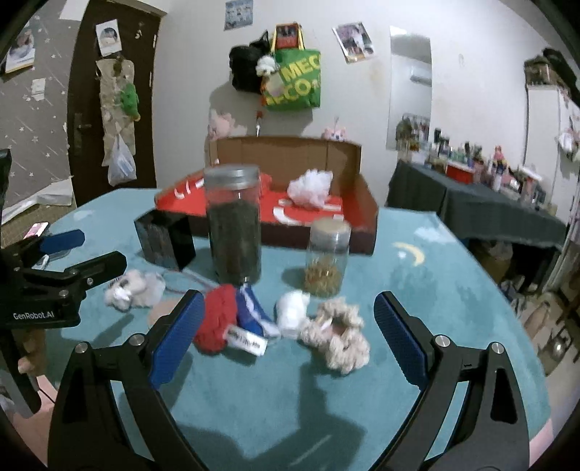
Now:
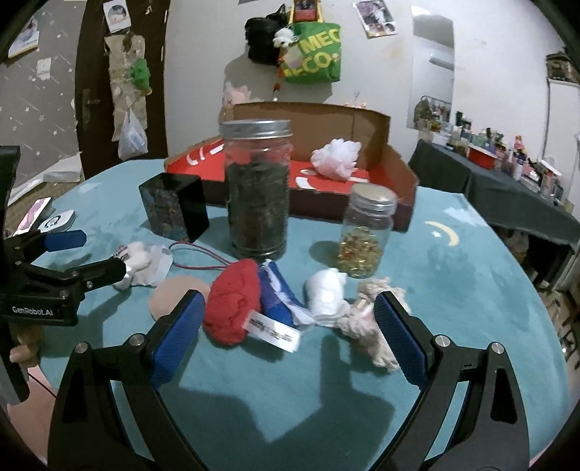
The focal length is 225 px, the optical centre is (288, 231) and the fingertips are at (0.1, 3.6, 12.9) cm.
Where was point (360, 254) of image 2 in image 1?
[322, 278]
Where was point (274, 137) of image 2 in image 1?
[246, 185]
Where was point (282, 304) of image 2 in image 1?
[255, 320]
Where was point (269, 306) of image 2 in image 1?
[244, 322]
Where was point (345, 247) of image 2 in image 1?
[309, 273]
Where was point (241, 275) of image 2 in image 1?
[222, 297]
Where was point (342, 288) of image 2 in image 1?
[305, 307]
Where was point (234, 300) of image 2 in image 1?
[216, 316]
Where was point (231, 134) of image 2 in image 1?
[210, 181]
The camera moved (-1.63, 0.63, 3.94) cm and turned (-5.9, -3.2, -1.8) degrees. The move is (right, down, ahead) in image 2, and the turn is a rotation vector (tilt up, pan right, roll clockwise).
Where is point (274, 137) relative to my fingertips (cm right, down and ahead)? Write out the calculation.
Same point in image 1: (246, 185)
Lens distortion: too large to triangulate
Depth by eye ≈ 15.2 cm
Right of the camera ≈ -1.0 cm
Down from the camera ≈ -6.8 cm
From the fingertips = (right, down, depth) − fingertips = (-1.0, -6.8, 15.2) − (0.1, 3.6, 12.9) = (-1.1, -10.4, 2.3) cm
Between the fingers? no
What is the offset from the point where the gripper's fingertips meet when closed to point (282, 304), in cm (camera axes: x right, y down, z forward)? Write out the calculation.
Same point in image 1: (255, 320)
Lens distortion: too large to triangulate
Depth by eye ≈ 15.1 cm
Right of the camera ≈ -0.4 cm
Down from the camera ≈ 5.1 cm
From the fingertips = (right, down, depth) − fingertips = (-0.4, 5.1, 15.1) − (0.1, 3.6, 12.9) = (-0.5, 1.5, 2.2) cm
Between the fingers? no
